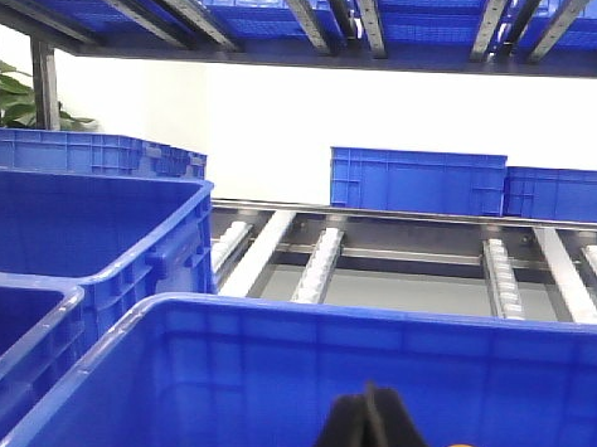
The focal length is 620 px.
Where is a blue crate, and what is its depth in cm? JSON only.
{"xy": [375, 179], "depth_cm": 153.1}
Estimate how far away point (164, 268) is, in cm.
64.1
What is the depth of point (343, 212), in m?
1.18
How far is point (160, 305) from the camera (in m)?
0.51
